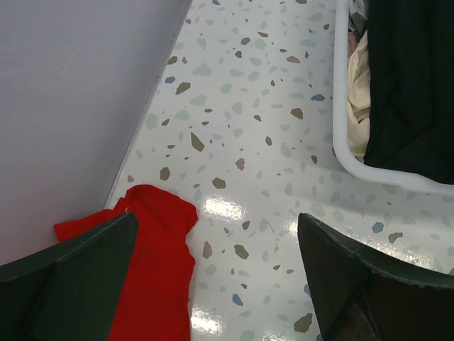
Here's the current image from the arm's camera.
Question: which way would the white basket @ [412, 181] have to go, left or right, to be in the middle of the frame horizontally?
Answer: left

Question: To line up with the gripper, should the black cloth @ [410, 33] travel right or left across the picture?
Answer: left

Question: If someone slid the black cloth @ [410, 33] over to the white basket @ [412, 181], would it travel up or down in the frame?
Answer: down

